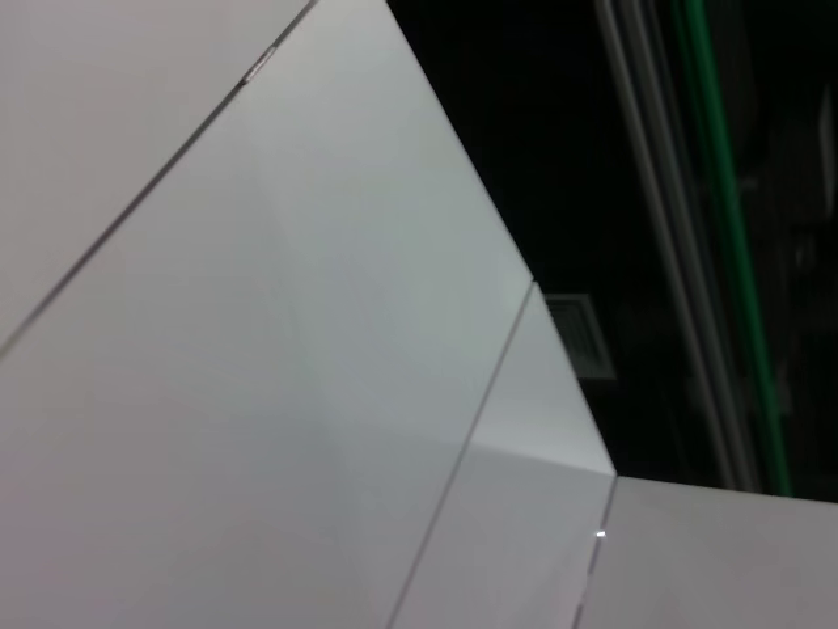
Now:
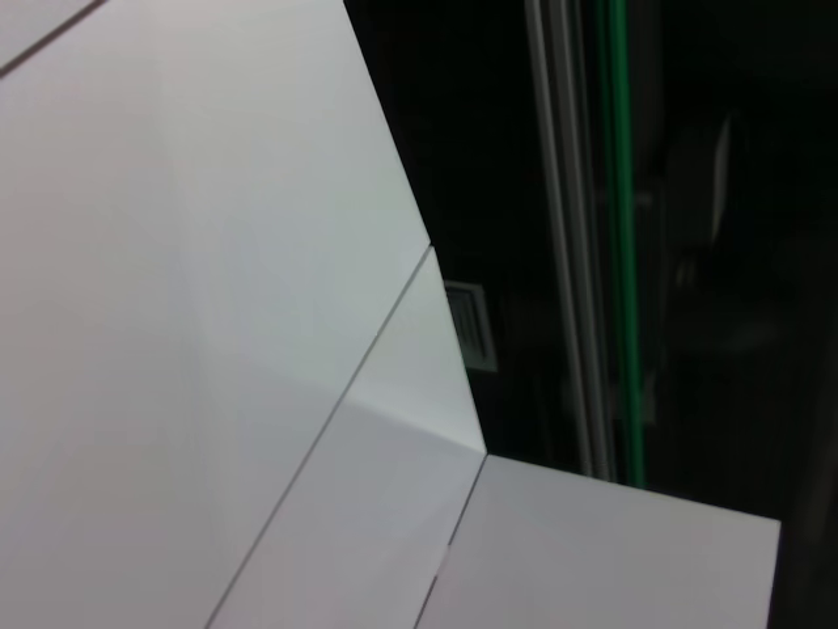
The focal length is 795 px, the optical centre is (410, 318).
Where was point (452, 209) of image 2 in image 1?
[547, 221]
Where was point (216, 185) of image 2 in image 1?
[324, 266]
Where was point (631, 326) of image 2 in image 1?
[753, 316]
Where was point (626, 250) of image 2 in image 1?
[736, 239]
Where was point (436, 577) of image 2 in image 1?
[581, 607]
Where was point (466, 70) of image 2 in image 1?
[545, 84]
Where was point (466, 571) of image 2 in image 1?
[611, 599]
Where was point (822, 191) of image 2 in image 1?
out of view
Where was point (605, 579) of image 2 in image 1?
[758, 596]
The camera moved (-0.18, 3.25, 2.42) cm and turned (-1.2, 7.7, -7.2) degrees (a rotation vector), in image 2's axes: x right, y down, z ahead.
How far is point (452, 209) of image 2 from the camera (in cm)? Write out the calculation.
In image 1: (547, 221)
Lens distortion: small
Corrected for the turn = (547, 221) rotated by (1.2, -7.7, 7.2) degrees = (451, 217)
Disparity in y = 217 − 209 = 8 px, too small to triangulate
Depth by eye ≈ 299.0 cm
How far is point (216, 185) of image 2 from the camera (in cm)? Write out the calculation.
In image 1: (324, 266)
Lens distortion: small
Corrected for the turn = (324, 266) rotated by (1.2, -7.7, 7.2) degrees = (222, 230)
Disparity in y = 230 − 185 = 45 px
Pixels from centre = 230 − 318 = -88 px
Depth = (focal length × move down − pixels from centre × move ahead) / disparity = (795 × 3.25 − (-88) × 2.42) / 45 = (2583.75 − (-212.96)) / 45 = 2796.71 / 45 = 62.1 cm
